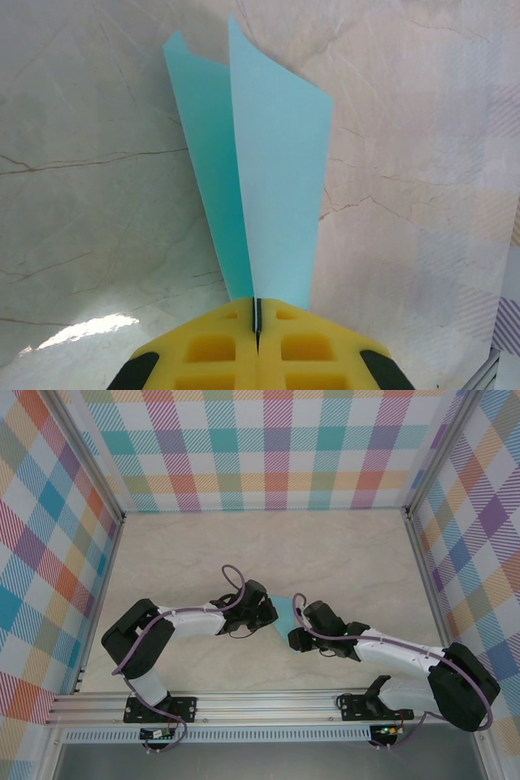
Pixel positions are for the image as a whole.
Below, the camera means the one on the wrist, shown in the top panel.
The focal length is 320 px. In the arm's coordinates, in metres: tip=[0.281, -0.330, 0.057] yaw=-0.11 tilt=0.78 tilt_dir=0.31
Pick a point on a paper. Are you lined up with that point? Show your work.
Paper: at (272, 163)
Spot straight below the gripper: (190, 277)
Offset right in the picture ≈ 0.041 m
Offset up in the picture ≈ 0.042 m
Picture right, in the arm's axes = (cos(yaw), sin(yaw)) = (cos(-0.11), sin(-0.11)) = (0.994, -0.110)
Picture up, in the arm's axes = (-sin(yaw), cos(yaw)) = (0.110, 0.994)
Move = offset right × picture right + offset up × picture up = 0.041 × (0.994, -0.110) + 0.042 × (0.110, 0.994) = (0.045, 0.037) m
New position = tip + move = (0.281, -0.330) + (0.045, 0.037) = (0.326, -0.293) m
Distance to move = √(0.045² + 0.037²) = 0.058 m
Lined up (within 0.02 m)? 0.058 ≥ 0.02, so no
